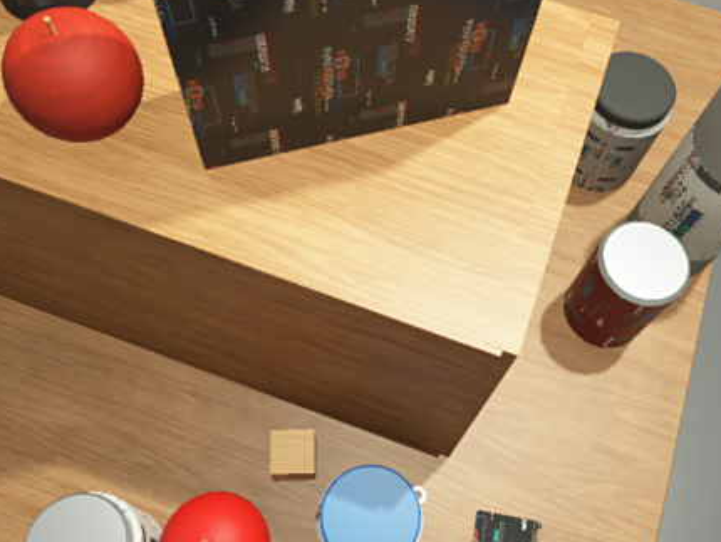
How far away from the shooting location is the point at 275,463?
1.937 feet

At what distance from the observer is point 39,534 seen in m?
0.50

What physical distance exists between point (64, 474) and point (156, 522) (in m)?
0.09

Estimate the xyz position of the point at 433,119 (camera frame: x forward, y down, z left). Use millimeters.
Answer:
(440, -87, -42)

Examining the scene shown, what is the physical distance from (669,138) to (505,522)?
0.43 meters

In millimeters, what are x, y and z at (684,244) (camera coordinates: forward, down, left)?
(645, -23, -281)

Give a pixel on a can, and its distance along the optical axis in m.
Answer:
[626,284], 0.578 m

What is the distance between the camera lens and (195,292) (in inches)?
18.60

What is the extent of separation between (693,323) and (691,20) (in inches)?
14.36

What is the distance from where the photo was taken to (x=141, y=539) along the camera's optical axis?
516mm

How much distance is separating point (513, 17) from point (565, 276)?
0.37 meters

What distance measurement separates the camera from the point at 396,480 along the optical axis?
52.7cm

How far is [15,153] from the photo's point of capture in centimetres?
42.5

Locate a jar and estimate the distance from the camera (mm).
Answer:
(369, 522), 515 mm

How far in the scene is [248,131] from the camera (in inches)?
15.82

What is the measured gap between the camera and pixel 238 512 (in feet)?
1.79

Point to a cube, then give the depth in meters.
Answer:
(292, 455), 0.593 meters
